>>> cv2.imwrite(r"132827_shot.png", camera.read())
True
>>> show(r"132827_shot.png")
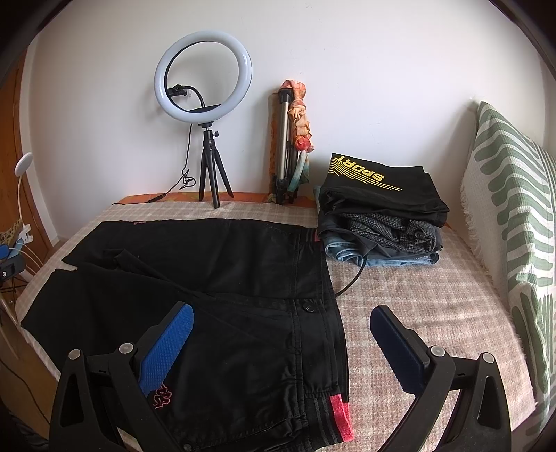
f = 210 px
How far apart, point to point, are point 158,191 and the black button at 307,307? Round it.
A string stretched from point 158,191 to the black button at 307,307 would measure 69 centimeters.

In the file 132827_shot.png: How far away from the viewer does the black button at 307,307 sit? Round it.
The black button at 307,307 is at a depth of 27 centimeters.

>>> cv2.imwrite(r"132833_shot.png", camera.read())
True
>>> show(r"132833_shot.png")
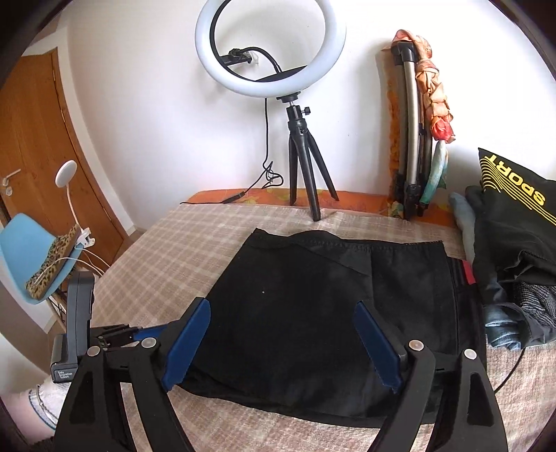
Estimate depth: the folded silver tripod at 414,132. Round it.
Seen from the camera, the folded silver tripod at 414,132 lies at a depth of 24 centimeters.

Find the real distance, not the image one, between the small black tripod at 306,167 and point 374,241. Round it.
The 3D distance between the small black tripod at 306,167 and point 374,241 comes to 17 centimeters.

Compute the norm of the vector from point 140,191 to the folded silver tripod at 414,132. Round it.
The distance separating point 140,191 and the folded silver tripod at 414,132 is roughly 127 centimeters.

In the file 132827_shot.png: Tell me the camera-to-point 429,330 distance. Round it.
Along the camera's viewing axis, point 429,330 is 24 centimeters out.

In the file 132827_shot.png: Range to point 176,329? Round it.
From where the picture was taken, point 176,329 is about 8 centimeters away.

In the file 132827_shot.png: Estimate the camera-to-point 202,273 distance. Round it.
Point 202,273 sits 33 centimeters from the camera.

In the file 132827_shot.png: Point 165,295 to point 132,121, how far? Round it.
Measured point to point, point 165,295 and point 132,121 are 66 centimeters apart.

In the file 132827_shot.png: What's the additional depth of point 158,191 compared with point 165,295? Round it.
Relative to point 165,295, point 158,191 is further back by 42 centimeters.

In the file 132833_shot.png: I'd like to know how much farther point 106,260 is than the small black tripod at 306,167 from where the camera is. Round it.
The distance from the camera to point 106,260 exceeds that to the small black tripod at 306,167 by 86 centimeters.

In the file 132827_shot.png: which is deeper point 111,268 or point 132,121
As for point 111,268 and point 132,121, the farther away is point 132,121.

